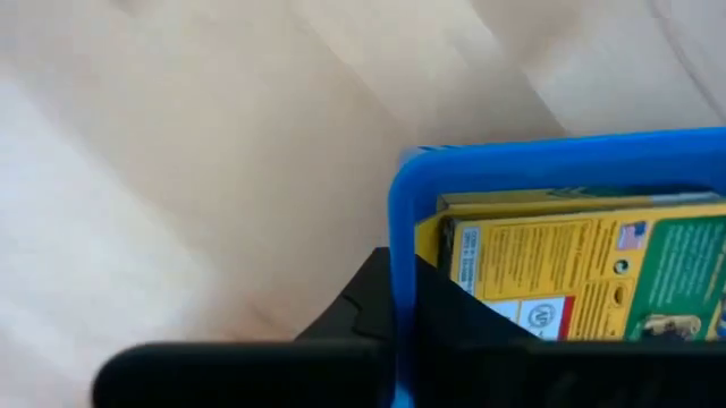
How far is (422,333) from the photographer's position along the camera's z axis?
7.2 centimetres

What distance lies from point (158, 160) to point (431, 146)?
0.340 ft

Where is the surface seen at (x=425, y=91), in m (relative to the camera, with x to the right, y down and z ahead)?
(0.023, -0.040, 0.133)

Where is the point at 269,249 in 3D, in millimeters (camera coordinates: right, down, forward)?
(-37, 19, 149)

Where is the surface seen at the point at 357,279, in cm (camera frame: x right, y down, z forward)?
(-0.1, 1.7, 8.2)

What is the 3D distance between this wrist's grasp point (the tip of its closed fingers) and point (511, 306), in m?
0.04

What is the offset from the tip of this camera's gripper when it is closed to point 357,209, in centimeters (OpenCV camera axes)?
(-1.2, -1.6, 3.5)

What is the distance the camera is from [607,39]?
0.13m

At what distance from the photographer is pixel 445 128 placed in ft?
0.45

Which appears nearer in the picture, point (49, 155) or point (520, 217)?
point (520, 217)

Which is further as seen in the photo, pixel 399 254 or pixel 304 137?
pixel 304 137

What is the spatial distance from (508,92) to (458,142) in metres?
0.03

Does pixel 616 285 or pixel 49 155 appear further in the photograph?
pixel 49 155

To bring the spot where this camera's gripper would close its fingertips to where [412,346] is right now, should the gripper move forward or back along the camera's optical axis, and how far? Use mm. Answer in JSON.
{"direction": "back", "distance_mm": 32}

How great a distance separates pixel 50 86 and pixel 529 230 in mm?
172

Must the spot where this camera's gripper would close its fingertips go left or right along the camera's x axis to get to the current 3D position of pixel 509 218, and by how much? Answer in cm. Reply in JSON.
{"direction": "right", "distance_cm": 3.4}

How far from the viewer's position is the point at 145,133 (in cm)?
13.7

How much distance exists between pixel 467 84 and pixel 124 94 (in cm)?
12.5

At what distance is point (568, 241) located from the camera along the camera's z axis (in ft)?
0.37

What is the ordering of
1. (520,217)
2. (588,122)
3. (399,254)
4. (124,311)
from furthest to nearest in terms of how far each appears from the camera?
(124,311) > (588,122) > (520,217) > (399,254)

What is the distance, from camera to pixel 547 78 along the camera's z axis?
0.432 ft

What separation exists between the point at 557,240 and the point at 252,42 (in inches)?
4.75

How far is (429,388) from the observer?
0.07 metres

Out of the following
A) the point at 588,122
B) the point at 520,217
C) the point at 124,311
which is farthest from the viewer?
the point at 124,311

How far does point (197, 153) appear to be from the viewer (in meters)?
0.14

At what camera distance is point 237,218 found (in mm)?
145

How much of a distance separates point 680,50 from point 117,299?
237mm
